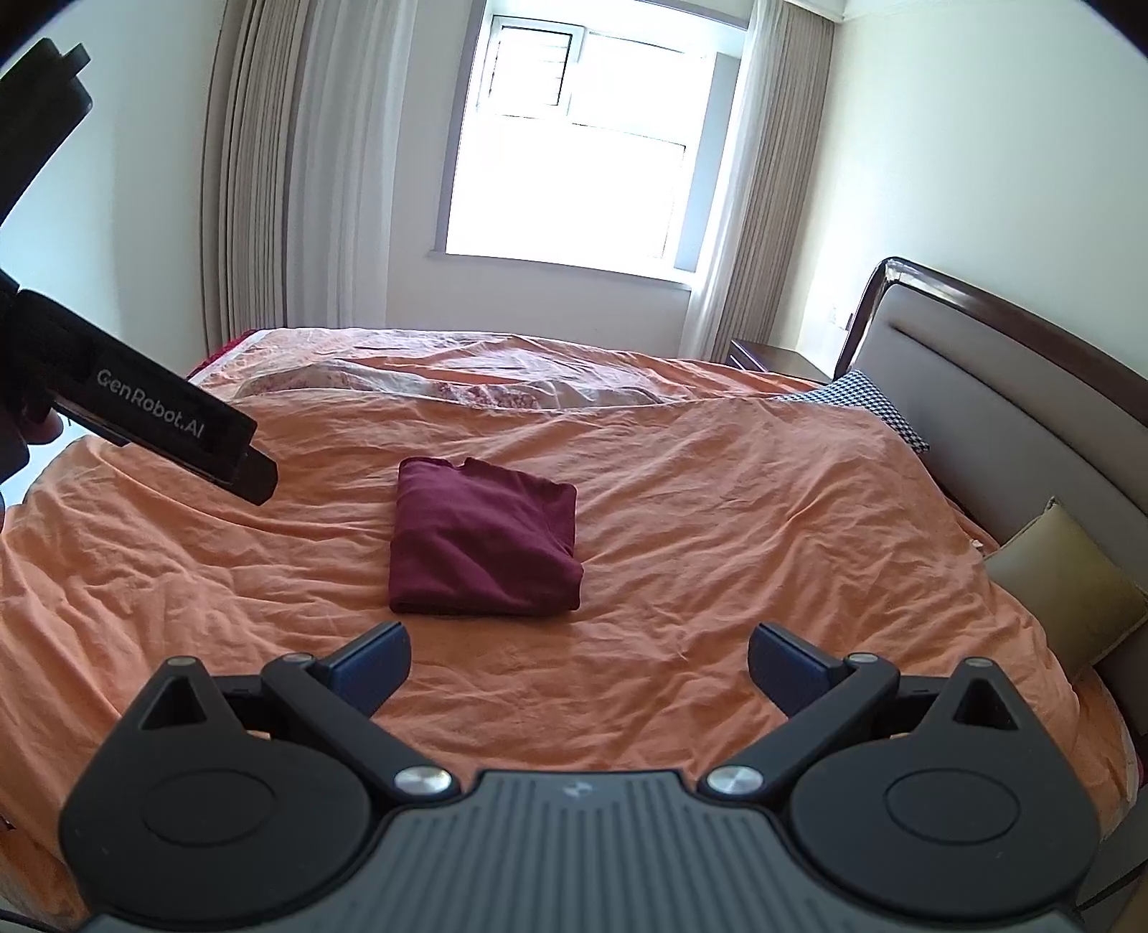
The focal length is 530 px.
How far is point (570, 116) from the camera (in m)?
2.456
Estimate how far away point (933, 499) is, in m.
0.862
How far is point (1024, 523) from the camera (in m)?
0.961
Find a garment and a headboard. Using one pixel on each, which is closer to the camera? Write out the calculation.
Garment: pixel (484, 536), depth ≈ 62.7 cm
Headboard: pixel (1026, 416), depth ≈ 98.3 cm
Comparison: 62.7 < 98.3
Closer to the camera: garment
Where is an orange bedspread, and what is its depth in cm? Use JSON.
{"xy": [723, 516], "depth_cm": 80.0}
